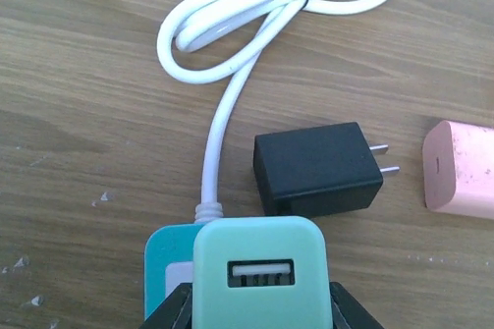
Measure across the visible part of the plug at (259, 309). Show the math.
Real size ≈ 2.6 cm
Endpoints: (192, 309), (330, 309)
Apparent size = 330 - 192 = 138 px
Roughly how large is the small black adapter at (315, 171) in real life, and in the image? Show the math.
Real size ≈ 5.2 cm
Endpoints: (256, 180), (376, 163)
Apparent size = sqrt((376 - 256)^2 + (180 - 163)^2) = 121 px
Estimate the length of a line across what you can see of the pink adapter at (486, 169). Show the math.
Real size ≈ 4.2 cm
Endpoints: (480, 217), (492, 129)
Apparent size = sqrt((492 - 480)^2 + (217 - 129)^2) = 89 px
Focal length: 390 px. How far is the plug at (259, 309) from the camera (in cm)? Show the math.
Depth = focal length * real size / apparent size = 390 * 2.6 / 138 = 7.3 cm
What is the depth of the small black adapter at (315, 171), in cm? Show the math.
Depth = focal length * real size / apparent size = 390 * 5.2 / 121 = 16.8 cm
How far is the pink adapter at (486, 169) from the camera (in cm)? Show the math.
Depth = focal length * real size / apparent size = 390 * 4.2 / 89 = 18.4 cm
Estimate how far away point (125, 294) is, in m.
0.162
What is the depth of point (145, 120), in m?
0.193
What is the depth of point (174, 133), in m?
0.192
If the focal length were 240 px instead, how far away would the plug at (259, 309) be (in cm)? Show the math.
Depth = focal length * real size / apparent size = 240 * 2.6 / 138 = 4.5 cm
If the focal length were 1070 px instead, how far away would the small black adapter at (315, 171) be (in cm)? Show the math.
Depth = focal length * real size / apparent size = 1070 * 5.2 / 121 = 46.0 cm
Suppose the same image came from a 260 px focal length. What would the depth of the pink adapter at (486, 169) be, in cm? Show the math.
Depth = focal length * real size / apparent size = 260 * 4.2 / 89 = 12.3 cm
